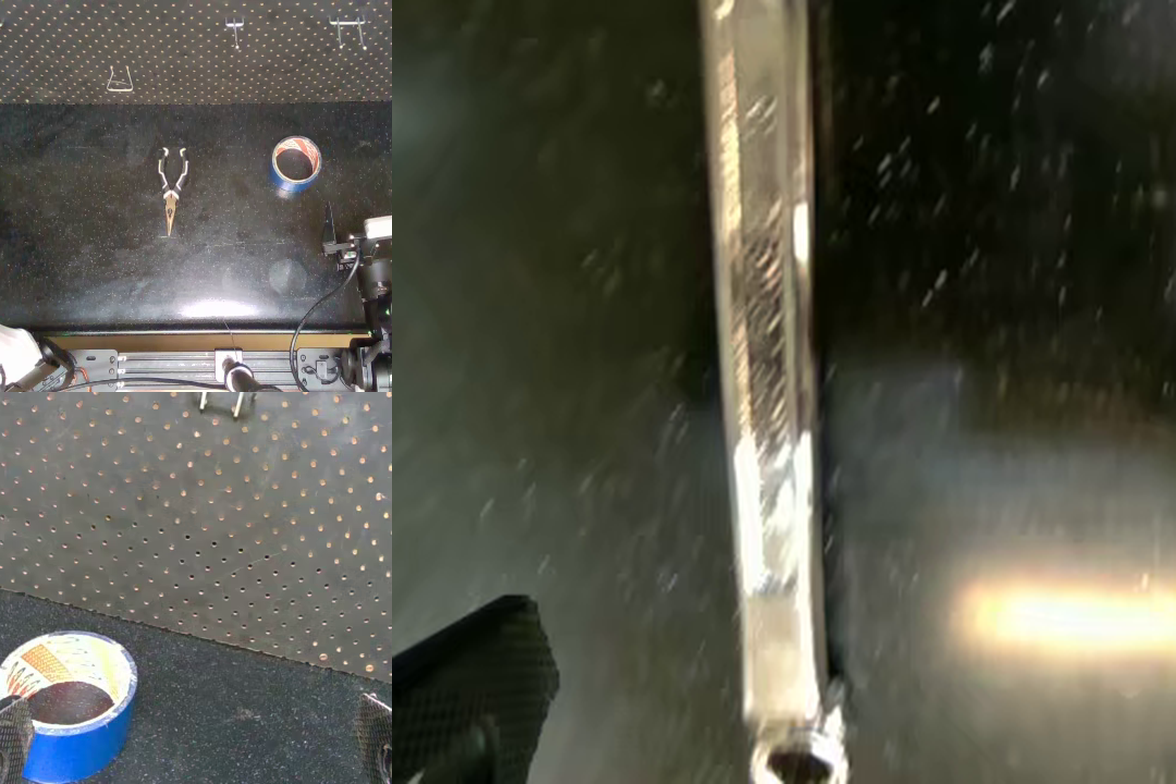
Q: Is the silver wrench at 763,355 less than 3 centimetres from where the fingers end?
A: Nope
